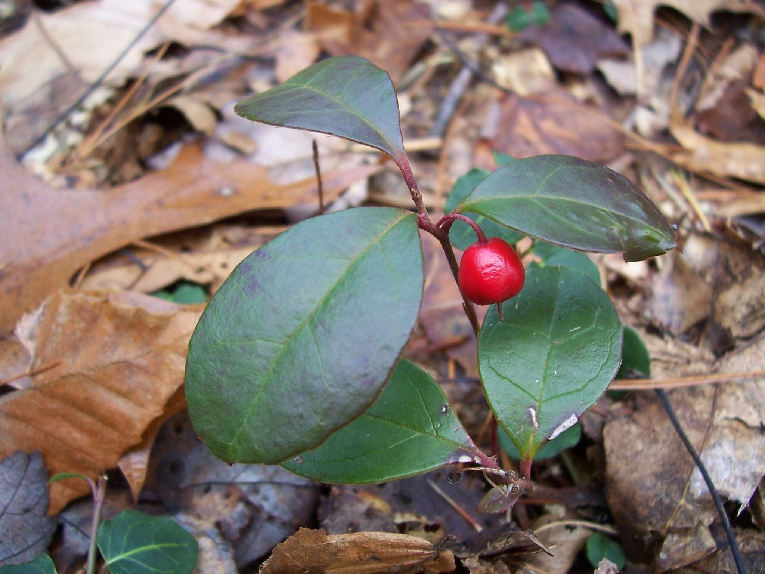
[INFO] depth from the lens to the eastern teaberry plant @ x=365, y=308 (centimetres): 9.6
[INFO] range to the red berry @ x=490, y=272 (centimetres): 10.1
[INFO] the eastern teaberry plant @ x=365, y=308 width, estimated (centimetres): 6.6
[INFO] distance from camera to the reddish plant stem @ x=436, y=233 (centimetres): 10.6
